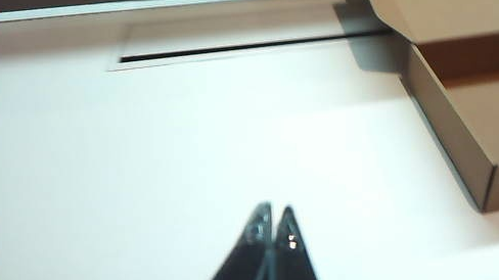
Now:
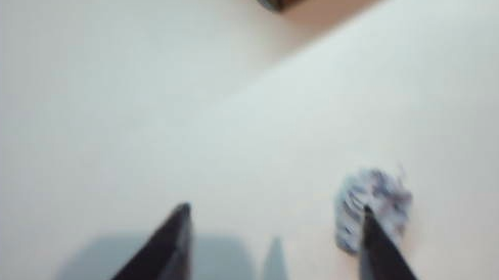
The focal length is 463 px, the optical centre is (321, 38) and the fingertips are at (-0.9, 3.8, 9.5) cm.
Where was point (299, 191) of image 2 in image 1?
out of view
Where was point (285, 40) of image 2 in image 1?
[484, 235]
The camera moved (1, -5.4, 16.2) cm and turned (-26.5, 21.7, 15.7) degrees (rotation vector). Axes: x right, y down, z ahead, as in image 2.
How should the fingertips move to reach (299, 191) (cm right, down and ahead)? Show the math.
Match in image 1: out of view, so can't triangulate
Estimated depth ≈ 23.8 cm
Right of the camera = (x − centre x) × depth / focal length = (299 − 321) × 23.8 / 463 = -1.1 cm
Down from the camera = (y − centre y) × depth / focal length = (191 − 38) × 23.8 / 463 = 7.9 cm
From the fingertips = (right, down, depth) − fingertips = (-1.1, 7.9, 23.8) − (-0.9, 3.8, 9.5) = (-0.2, 4.1, 14.3) cm
Between the fingers? no
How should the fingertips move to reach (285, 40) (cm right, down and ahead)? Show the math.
Match in image 1: (484, 235)
Lens distortion: small
With the camera's turn undone = (484, 235) rotated by (26.5, -21.7, -15.7) degrees = (310, -16)
Disparity in y = -16 − 40 = -56 px
Pixels from centre = -16 − 38 = -54 px
Depth = (focal length × move down − pixels from centre × move ahead) / disparity = (463 × (-5.4) − (-54) × 16.2) / (-56) = (-2500.2 − (-874.8)) / (-56) = -1625.4 / (-56) = 29.0 cm
Right of the camera = (x − centre x) × depth / focal length = (285 − 321) × 29.0 / 463 = -2.3 cm
Down from the camera = (y − centre y) × depth / focal length = (40 − 38) × 29.0 / 463 = 0.1 cm
From the fingertips = (right, down, depth) − fingertips = (-2.3, 0.1, 29.0) − (-0.9, 3.8, 9.5) = (-1.4, -3.7, 19.5) cm
Between the fingers? no
